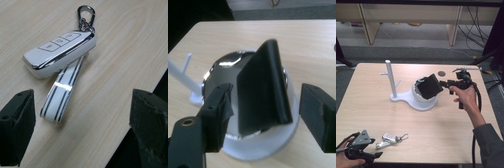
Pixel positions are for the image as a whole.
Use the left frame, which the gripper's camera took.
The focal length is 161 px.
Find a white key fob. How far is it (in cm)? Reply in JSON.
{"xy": [60, 53], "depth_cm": 13.6}
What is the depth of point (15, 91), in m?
0.150
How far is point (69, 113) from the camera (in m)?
0.145
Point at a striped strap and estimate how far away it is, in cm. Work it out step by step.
Location: (62, 91)
Endpoints: (49, 120), (71, 63)
Size in the image = sqrt((71 - 49)^2 + (120 - 63)^2) = 61 px
True size ≈ 5.5 cm
Depth = focal length * true size / size in the image = 161 * 5.5 / 61 = 14.5 cm
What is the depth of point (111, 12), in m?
0.197
